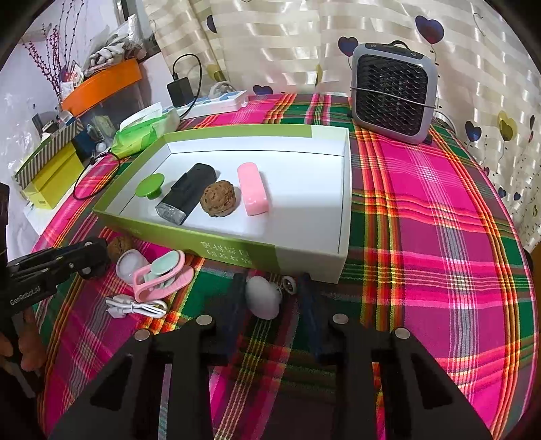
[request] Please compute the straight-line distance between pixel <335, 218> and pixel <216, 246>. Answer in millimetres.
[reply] Around 93 mm, point to point.
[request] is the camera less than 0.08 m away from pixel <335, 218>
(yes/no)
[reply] no
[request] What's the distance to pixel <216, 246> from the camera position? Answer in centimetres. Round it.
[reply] Roughly 12 cm.
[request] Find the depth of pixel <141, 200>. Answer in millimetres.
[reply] About 212 mm.
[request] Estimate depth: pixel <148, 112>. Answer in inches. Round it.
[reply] It's about 12 in away.
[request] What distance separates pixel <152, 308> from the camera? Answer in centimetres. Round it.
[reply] 11 cm, roughly.
